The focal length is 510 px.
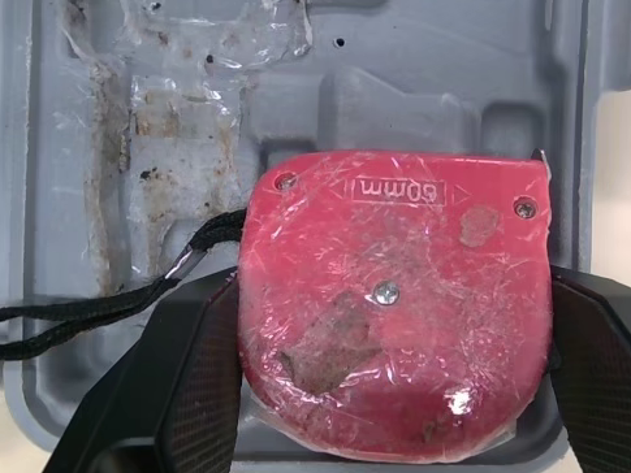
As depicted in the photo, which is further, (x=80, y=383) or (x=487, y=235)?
(x=80, y=383)

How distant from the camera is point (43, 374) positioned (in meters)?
0.12

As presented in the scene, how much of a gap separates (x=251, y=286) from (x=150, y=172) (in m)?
0.05

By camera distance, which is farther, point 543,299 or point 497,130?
point 497,130

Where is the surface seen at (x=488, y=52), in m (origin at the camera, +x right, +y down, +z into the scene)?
(0.041, -0.044, 0.120)

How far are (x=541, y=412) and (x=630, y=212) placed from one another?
6.3cm

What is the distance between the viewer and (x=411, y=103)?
10.9 cm

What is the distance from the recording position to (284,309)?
9.1cm

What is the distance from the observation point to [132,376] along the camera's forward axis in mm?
68

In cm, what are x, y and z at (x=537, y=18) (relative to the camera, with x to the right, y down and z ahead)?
(5.2, -5.1, 11.7)

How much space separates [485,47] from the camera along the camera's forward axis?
12.0 cm

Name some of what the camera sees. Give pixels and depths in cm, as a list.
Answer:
- black strap [40,330]: 11.5 cm

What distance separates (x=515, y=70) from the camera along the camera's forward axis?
119 mm

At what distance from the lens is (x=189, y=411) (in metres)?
0.07

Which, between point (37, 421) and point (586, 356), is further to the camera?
point (37, 421)

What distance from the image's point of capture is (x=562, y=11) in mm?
110

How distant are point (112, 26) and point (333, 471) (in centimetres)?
11.6

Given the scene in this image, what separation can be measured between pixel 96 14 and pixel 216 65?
31 millimetres
